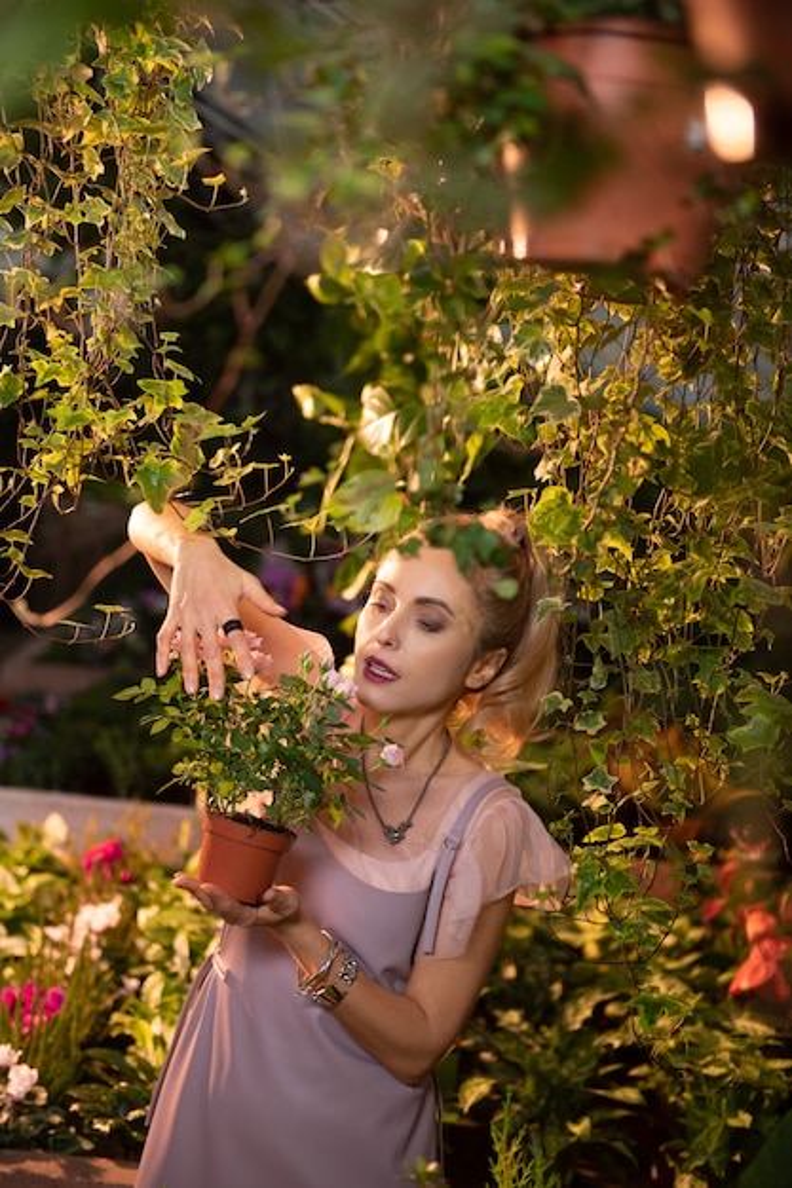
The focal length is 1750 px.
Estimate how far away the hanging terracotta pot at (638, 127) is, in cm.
138.6
